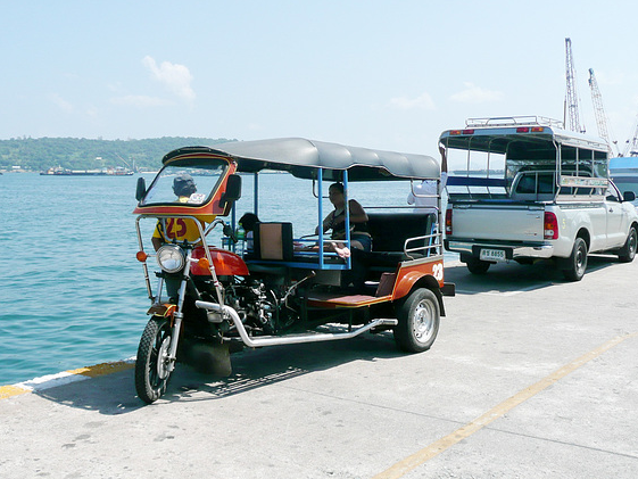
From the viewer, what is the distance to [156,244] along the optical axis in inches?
239

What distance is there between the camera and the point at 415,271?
7437 mm

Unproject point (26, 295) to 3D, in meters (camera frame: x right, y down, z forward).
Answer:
(-6.47, 1.23, 15.89)

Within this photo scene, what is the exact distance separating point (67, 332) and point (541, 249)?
7.97 metres

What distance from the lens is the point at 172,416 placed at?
5.23 meters

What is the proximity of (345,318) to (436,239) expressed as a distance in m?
1.70

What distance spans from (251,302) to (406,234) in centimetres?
271

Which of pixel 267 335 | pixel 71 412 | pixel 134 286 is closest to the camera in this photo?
pixel 71 412

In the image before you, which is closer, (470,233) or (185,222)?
(185,222)

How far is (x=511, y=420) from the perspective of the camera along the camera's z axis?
17.0 feet

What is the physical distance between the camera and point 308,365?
6810mm

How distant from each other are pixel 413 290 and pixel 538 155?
7634 mm

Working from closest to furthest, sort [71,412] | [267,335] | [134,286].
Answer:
[71,412] → [267,335] → [134,286]

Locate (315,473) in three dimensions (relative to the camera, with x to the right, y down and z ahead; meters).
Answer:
(-0.02, 1.38, 4.23)

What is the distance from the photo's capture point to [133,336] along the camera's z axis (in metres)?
12.0

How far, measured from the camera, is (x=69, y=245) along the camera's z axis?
27.7 metres

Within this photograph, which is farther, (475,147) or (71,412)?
(475,147)

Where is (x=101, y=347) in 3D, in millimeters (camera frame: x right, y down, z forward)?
(-3359, 1671, 11099)

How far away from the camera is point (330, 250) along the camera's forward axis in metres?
6.73

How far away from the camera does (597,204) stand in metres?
13.5

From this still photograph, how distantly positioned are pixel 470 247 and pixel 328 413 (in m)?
7.50

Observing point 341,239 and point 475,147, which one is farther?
point 475,147

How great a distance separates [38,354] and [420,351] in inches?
248
